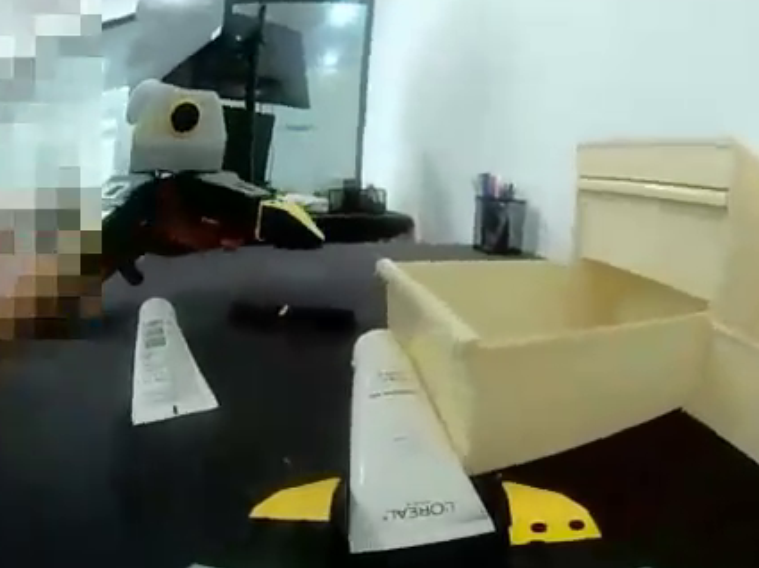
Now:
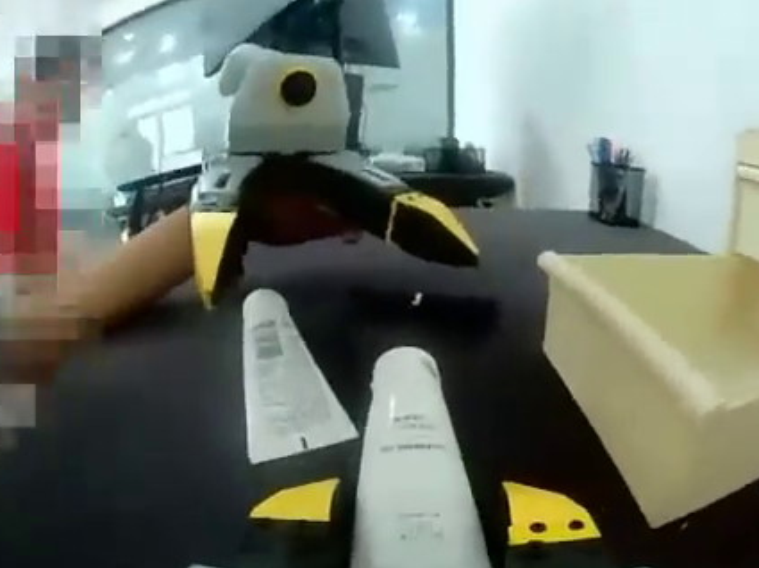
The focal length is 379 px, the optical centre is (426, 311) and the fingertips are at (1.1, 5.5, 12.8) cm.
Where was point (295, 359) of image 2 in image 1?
[175, 349]
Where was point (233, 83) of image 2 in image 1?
[135, 112]
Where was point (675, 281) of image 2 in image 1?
[508, 285]
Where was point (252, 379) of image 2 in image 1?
[140, 363]
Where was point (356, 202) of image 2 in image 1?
[232, 213]
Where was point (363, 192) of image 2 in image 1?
[236, 202]
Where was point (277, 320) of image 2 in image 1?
[164, 319]
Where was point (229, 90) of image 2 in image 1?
[133, 118]
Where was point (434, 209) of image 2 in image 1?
[291, 208]
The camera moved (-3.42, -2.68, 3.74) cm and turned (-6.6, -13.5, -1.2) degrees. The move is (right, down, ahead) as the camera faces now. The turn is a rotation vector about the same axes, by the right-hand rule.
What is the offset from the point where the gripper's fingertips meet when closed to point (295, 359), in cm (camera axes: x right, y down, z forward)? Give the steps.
In image 1: (175, 349)
Lens distortion: large, but it mostly cancels out here
With the camera's turn undone = (175, 349) rotated by (6.6, 13.5, 1.2) degrees = (288, 299)
Parallax in y = 299 − 359 = -60 px
Pixels from centre = 299 − 311 = -12 px
Depth = (focal length × move down − pixels from centre × move ahead) ÷ parallax = (379 × (-2.68) − (-12) × 3.74) ÷ (-60) = (-1015.72 − (-44.88)) ÷ (-60) = -970.84 ÷ (-60) = 16.2 cm
Right of the camera ≈ -5.9 cm
Down from the camera ≈ 2.2 cm
Offset = (right, down, depth) − fingertips = (-5.9, 2.2, 16.2) − (1.1, 5.5, 12.8) = (-7.0, -3.3, 3.4) cm
If I closed now, would that point be between the fingertips? no
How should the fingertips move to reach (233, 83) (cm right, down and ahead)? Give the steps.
In image 1: (135, 112)
Lens distortion: too large to triangulate
Depth by eye ≈ 17.3 cm
Right of the camera ≈ -11.5 cm
Down from the camera ≈ -13.6 cm
Offset = (right, down, depth) − fingertips = (-11.5, -13.6, 17.3) − (1.1, 5.5, 12.8) = (-12.6, -19.1, 4.5) cm
If I closed now, would that point be between the fingertips? no
